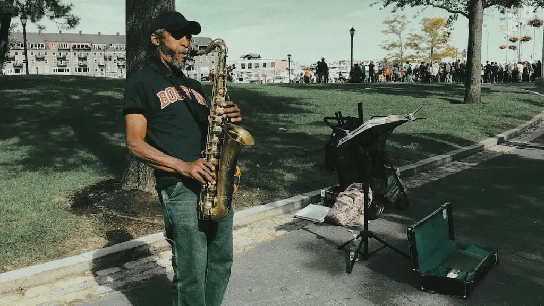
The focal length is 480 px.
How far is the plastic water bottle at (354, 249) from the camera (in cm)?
495.7
